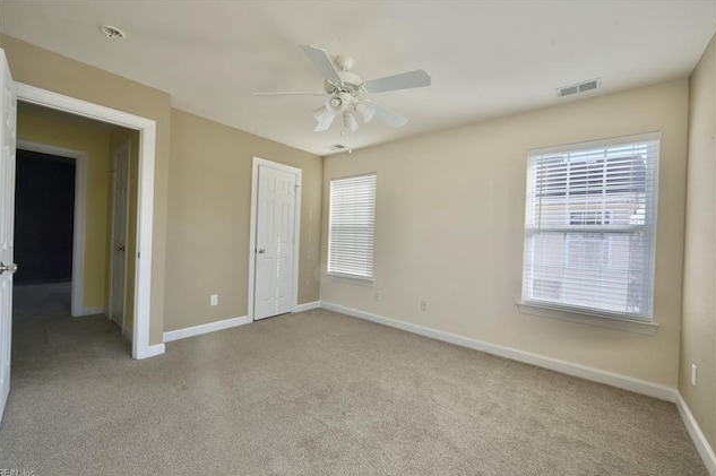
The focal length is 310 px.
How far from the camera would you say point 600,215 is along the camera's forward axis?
2734 mm

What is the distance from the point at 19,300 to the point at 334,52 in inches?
252

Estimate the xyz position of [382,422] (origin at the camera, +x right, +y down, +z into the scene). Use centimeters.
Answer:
(17, 123, 208)

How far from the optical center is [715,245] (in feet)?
6.01

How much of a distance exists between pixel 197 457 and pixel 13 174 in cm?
232

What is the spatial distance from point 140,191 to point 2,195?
99 cm

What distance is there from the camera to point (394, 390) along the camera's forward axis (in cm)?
251

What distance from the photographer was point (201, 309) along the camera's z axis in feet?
12.2

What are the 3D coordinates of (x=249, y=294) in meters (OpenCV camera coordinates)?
(-1.46, 0.76, 4.20)

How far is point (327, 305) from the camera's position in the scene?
508cm

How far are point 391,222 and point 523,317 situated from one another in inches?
75.9

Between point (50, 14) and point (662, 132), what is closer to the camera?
point (50, 14)

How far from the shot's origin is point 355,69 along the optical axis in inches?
96.4

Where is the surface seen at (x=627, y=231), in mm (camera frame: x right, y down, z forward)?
(2258, -57, 2609)

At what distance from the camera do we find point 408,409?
2.24 m

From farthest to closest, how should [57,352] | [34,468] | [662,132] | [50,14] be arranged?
[57,352]
[662,132]
[50,14]
[34,468]

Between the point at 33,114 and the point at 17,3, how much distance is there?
2.74m

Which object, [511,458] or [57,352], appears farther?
[57,352]

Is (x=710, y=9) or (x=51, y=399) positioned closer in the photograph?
(x=710, y=9)

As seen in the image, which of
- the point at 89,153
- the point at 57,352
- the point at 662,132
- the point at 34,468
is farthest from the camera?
the point at 89,153

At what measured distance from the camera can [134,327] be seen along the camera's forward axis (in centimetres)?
291

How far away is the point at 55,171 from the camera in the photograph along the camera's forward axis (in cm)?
679

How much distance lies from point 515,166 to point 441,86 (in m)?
1.20
